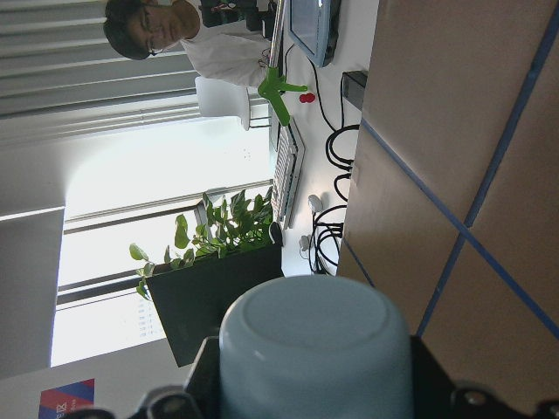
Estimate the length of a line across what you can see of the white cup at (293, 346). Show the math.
True size ≈ 5.8 cm
Edge pixels: (220, 346), (410, 346)
Apparent size = 410 − 220 = 190 px
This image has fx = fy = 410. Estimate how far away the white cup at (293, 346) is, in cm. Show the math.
Depth = focal length × true size / apparent size = 410 × 5.8 / 190 = 12.5 cm
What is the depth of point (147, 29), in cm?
131.8
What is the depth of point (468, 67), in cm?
36.6
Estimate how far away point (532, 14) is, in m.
0.295
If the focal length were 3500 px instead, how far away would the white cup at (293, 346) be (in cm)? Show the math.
Depth = focal length × true size / apparent size = 3500 × 5.8 / 190 = 106.8 cm
